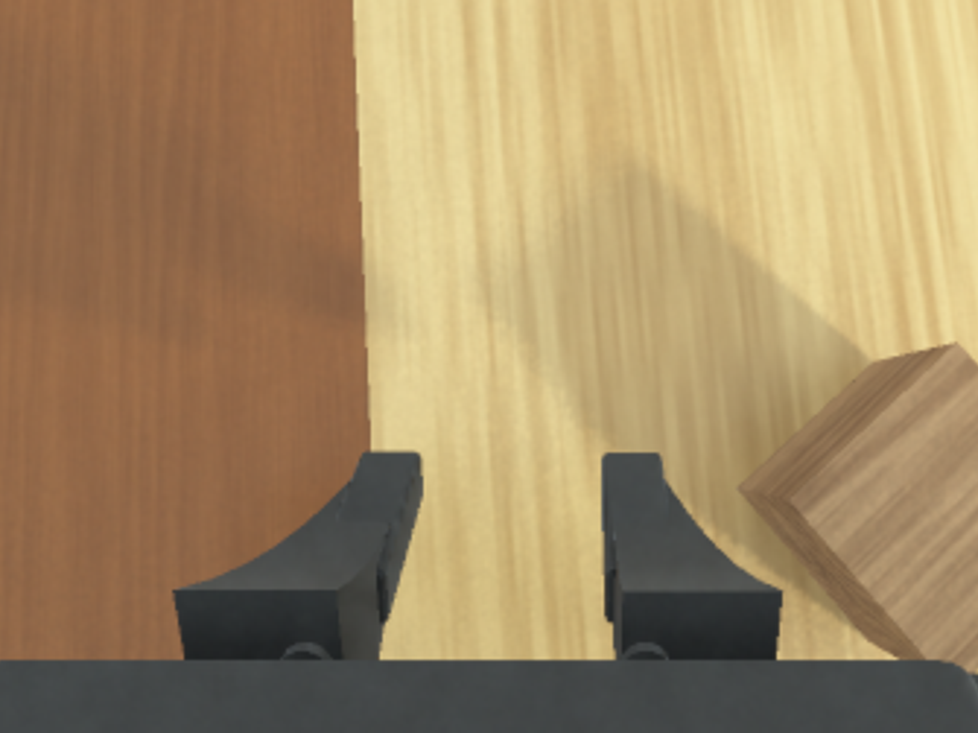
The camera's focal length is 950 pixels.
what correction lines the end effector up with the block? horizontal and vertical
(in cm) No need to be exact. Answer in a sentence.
You'd go 6 cm right and 0 cm down.
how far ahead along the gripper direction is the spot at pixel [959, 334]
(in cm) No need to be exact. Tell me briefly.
4 cm more.
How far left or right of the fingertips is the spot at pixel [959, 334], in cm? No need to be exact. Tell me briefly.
About 8 cm right.
